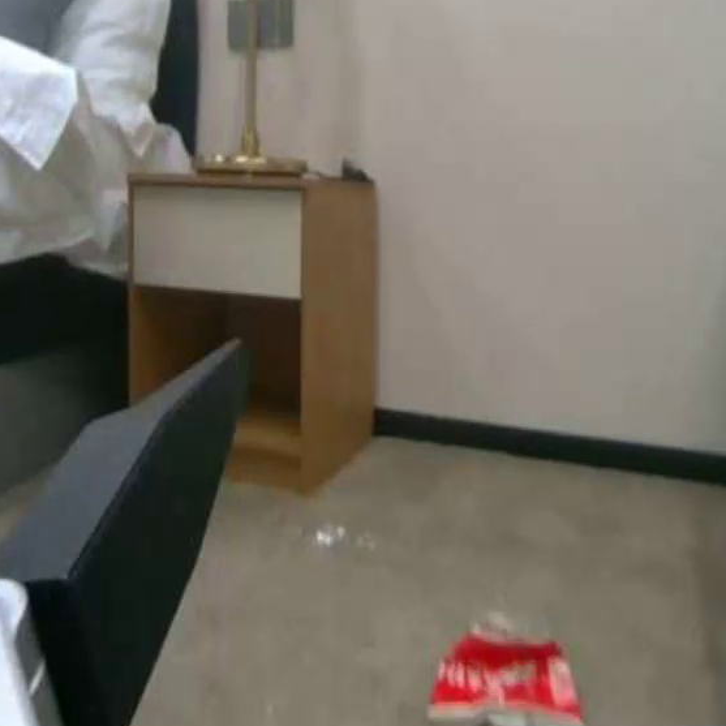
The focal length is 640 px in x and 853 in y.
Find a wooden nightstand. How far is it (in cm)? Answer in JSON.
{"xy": [266, 261], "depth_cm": 116.2}
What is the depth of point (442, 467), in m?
1.330
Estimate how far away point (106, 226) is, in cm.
118.2
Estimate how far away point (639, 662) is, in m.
0.783
